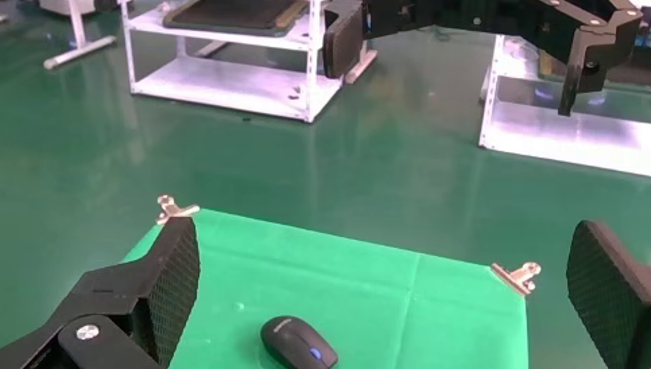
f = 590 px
| the spot at pixel (449, 103) camera distance (m) | 2.82 |
| the spot at pixel (68, 174) range from camera (m) | 2.20 |
| the spot at pixel (205, 357) range from camera (m) | 0.72 |
| more distant: the spot at pixel (8, 249) or the spot at pixel (82, 345) | spot at pixel (8, 249) |
| the spot at pixel (639, 202) camera range (m) | 2.12 |
